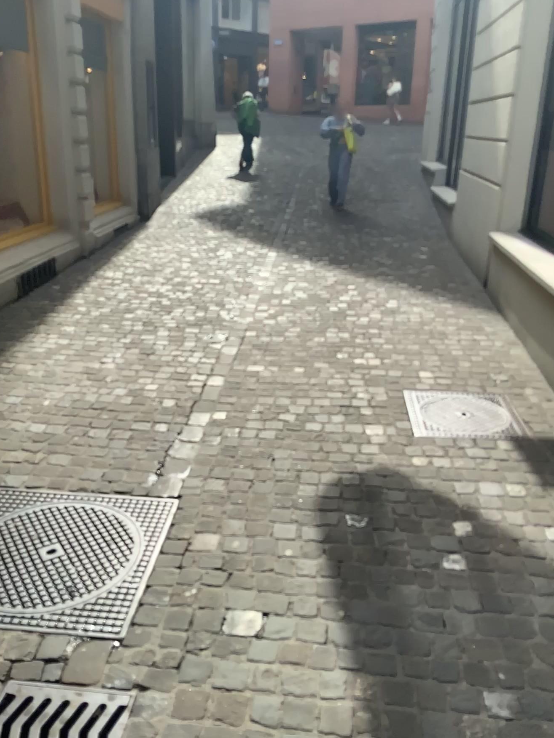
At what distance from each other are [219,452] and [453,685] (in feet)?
5.39

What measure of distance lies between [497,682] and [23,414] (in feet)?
8.82

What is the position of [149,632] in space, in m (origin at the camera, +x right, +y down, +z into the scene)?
(-0.41, 0.85, 2.16)

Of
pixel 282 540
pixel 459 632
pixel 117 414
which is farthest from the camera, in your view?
pixel 117 414

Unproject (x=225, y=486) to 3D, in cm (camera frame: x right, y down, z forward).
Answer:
(-23, 53, 300)

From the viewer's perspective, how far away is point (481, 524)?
2717mm

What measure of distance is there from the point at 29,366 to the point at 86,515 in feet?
5.78

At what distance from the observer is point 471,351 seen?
15.1 feet

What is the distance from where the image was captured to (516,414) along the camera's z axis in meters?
3.68

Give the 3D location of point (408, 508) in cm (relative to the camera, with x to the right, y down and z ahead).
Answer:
(56, 60, 283)

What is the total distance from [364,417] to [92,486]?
1507 mm

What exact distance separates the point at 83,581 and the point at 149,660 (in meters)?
0.49

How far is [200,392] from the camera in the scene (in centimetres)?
398

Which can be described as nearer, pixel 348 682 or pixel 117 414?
pixel 348 682

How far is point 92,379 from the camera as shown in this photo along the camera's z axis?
13.4 ft

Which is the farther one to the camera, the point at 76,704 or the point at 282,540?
the point at 282,540

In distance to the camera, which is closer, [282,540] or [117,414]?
[282,540]

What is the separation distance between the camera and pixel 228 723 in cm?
184

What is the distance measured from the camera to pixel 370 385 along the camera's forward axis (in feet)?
13.4

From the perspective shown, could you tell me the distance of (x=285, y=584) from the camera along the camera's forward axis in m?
2.38

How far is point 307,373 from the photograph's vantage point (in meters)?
4.28

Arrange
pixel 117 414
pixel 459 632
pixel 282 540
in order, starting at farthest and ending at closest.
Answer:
pixel 117 414 > pixel 282 540 > pixel 459 632

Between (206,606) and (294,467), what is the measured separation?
101cm
